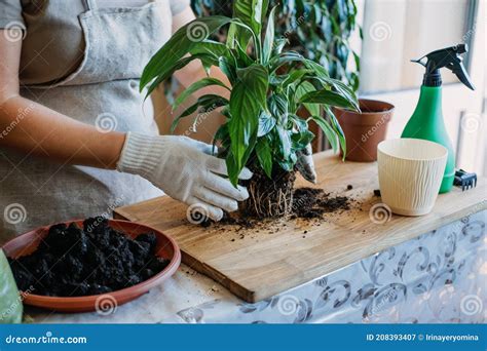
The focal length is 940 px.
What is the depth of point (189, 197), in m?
1.518
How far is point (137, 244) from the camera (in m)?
1.359
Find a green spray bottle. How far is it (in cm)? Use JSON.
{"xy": [433, 104], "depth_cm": 160.2}
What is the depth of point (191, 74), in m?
1.883
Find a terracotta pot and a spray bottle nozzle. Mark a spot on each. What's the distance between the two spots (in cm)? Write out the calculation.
Terracotta pot: at (365, 128), depth ≈ 176.4 cm
Spray bottle nozzle: at (447, 62), depth ≈ 157.7 cm
Difference in the image plane ≈ 15.3 cm
Depth difference = 176.4 − 157.7 = 18.7 cm
Distance = √(difference in the image plane² + depth difference²) = √(15.3² + 18.7²) = 24.2 cm
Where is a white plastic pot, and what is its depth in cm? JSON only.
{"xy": [410, 174], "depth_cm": 150.9}
